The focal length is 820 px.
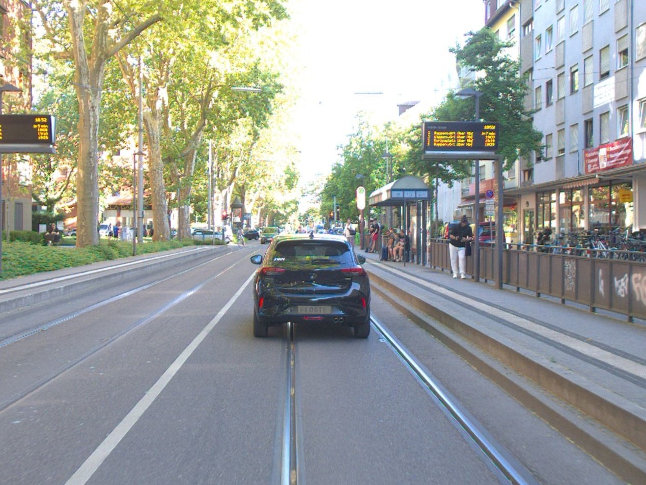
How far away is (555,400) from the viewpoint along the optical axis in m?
6.87

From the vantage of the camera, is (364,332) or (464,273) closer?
(364,332)

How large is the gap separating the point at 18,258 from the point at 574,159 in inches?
1101

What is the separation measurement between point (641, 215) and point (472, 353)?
25991mm

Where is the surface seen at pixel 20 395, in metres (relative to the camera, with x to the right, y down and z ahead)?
(-2.84, 1.37, 7.70)

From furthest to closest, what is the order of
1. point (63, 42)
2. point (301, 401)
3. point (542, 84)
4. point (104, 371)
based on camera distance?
point (542, 84), point (63, 42), point (104, 371), point (301, 401)

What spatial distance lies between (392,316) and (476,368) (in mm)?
5663

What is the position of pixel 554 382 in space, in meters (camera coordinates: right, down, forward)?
(2.05, 1.18, 7.33)

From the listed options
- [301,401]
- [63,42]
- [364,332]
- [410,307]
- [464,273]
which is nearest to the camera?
[301,401]

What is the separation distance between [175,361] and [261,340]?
6.96 feet

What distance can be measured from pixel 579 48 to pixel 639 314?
31180 mm

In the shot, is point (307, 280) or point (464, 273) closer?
point (307, 280)

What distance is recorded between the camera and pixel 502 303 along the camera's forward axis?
13.5m

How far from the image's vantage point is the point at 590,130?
128 ft

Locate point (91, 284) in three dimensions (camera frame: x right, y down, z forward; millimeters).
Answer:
(-5527, 954, 19588)

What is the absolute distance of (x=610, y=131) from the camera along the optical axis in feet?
118

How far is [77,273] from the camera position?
73.7 ft

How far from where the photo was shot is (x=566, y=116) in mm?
41785

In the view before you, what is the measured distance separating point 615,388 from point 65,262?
2203cm

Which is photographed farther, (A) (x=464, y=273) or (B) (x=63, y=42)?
(B) (x=63, y=42)

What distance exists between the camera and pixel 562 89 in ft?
139

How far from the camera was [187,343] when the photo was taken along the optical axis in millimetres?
11100

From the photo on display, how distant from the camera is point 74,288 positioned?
17942 millimetres
